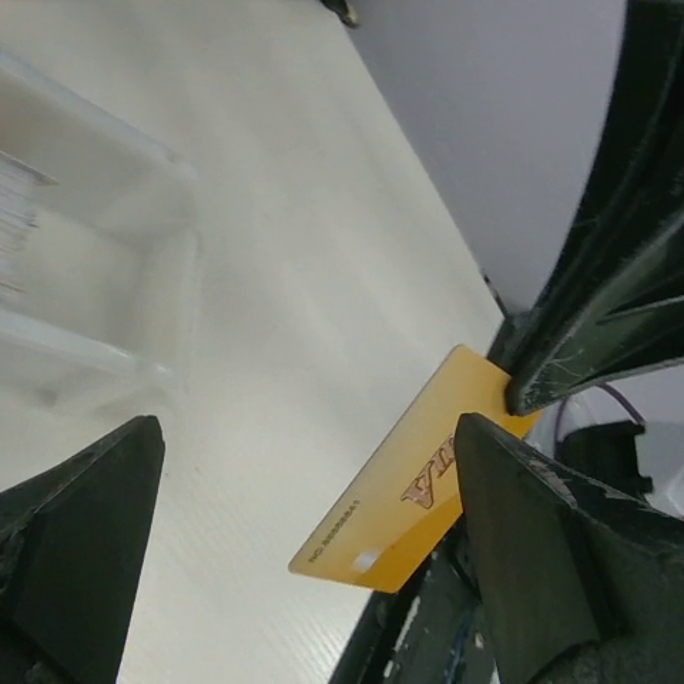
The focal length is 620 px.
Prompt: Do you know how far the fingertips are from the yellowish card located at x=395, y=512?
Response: The fingertips are 2.4 in from the yellowish card located at x=395, y=512.

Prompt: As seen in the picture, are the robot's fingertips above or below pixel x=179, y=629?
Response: The robot's fingertips appear above pixel x=179, y=629 in the picture.

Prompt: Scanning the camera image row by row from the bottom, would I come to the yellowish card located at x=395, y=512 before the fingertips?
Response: Yes.

